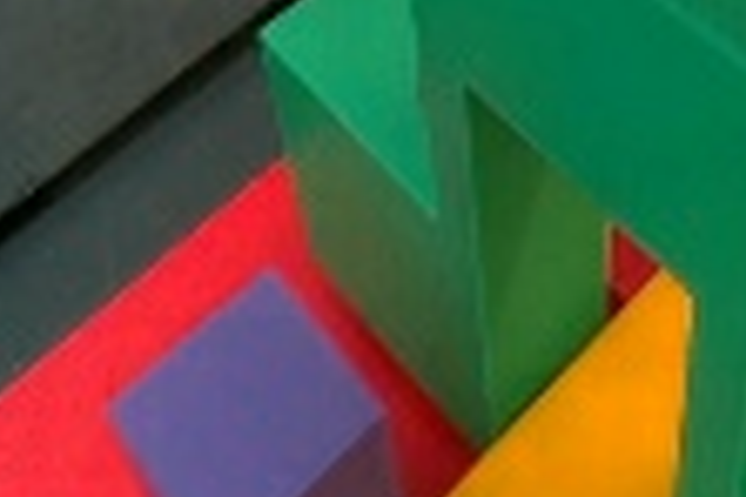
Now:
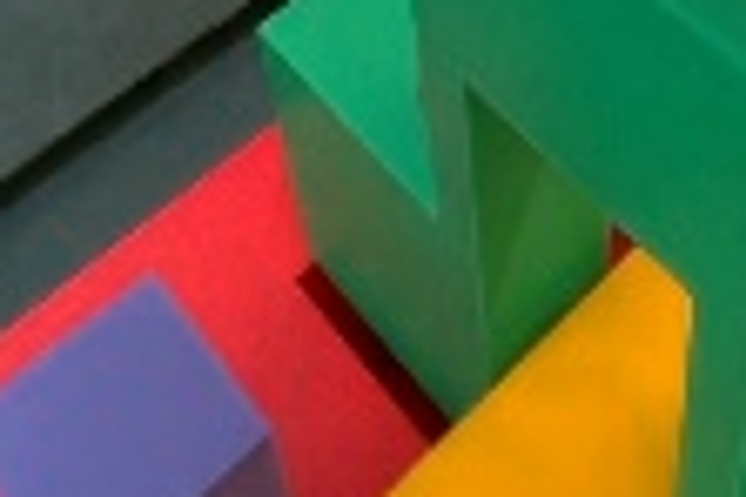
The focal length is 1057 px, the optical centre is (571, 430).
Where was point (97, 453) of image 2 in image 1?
[232, 434]
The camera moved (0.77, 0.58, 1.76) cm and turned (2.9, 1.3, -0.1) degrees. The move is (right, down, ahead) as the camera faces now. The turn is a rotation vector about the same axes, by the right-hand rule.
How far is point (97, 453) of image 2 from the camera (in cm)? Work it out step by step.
Match in image 1: (232, 434)
Lens distortion: small
Without the rotation = (232, 434) rotated by (-2.9, -1.3, 0.1) degrees = (205, 487)
Shift in x = 205 - 97 = 108 px
Pixels from centre = 205 - 571 = -366 px
Depth = (focal length × move right - pixels from centre × move ahead) / shift = (1057 × 0.77 - (-366) × 1.76) / 108 = (813.89 - (-644.16)) / 108 = 1458.05 / 108 = 13.5 cm
